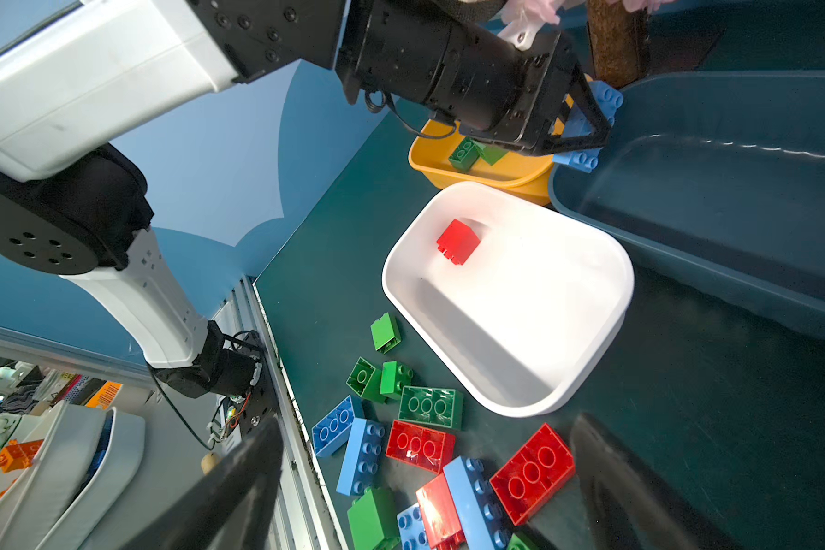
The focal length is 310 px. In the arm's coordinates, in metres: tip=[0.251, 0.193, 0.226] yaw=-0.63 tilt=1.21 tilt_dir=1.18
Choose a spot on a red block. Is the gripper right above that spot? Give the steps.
Red block: pixel (539, 469)
Where the gripper would land: (558, 479)
Gap right in the picture ~ -0.013 m
Gap up in the picture ~ 0.007 m
Picture right, in the arm's axes = (cos(yaw), sin(yaw)) = (cos(-0.63), sin(-0.63)) = (0.808, -0.589)
Picture up, in the arm's axes = (-sin(yaw), cos(yaw)) = (0.589, 0.808)
Move = gap right * picture right + gap up * picture up = -0.013 * (0.808, -0.589) + 0.007 * (0.589, 0.808) = (-0.006, 0.013) m
Target = tip + move = (0.251, 0.193) + (-0.006, 0.013) = (0.245, 0.206) m
Distance to move = sqrt((-0.006)**2 + 0.013**2) = 0.014 m
Lined up (within 0.02 m)? 0.014 < 0.02, so yes
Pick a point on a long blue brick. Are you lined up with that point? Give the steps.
Long blue brick: pixel (367, 431)
Where the gripper would land: (558, 479)
Gap right in the picture ~ -0.181 m
Gap up in the picture ~ 0.048 m
Picture right, in the arm's axes = (cos(yaw), sin(yaw)) = (cos(-0.63), sin(-0.63)) = (0.808, -0.589)
Picture up, in the arm's axes = (-sin(yaw), cos(yaw)) = (0.589, 0.808)
Move = gap right * picture right + gap up * picture up = -0.181 * (0.808, -0.589) + 0.048 * (0.589, 0.808) = (-0.118, 0.145) m
Target = tip + move = (0.251, 0.193) + (-0.118, 0.145) = (0.133, 0.338) m
Distance to move = sqrt((-0.118)**2 + 0.145**2) = 0.187 m
Lined up (within 0.02 m)? 0.187 >= 0.02, so no
